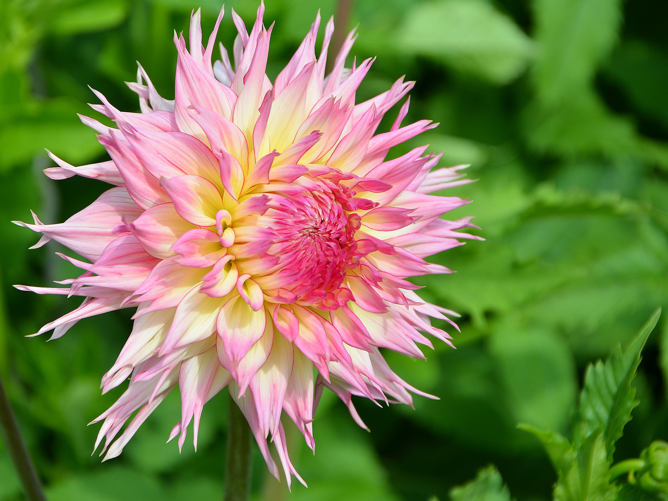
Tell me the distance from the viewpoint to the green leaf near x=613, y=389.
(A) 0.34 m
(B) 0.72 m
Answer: A
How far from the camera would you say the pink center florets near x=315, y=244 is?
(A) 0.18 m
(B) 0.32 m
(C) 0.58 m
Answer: B
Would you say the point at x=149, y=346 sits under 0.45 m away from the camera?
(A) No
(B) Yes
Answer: B
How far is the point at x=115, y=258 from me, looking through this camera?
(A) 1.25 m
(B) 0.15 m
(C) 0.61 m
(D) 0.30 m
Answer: D
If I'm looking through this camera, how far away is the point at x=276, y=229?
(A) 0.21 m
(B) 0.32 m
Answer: B
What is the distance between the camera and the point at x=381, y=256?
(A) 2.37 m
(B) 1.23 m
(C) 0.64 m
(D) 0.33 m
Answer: D
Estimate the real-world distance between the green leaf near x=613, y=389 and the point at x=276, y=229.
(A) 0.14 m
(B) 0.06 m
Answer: A
